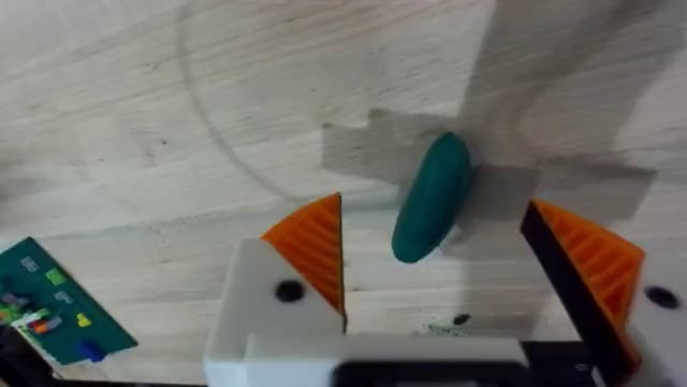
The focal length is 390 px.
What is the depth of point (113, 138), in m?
0.296
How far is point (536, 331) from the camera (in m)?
0.289
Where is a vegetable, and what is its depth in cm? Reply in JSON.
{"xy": [430, 198], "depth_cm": 21.4}
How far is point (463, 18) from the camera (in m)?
0.197
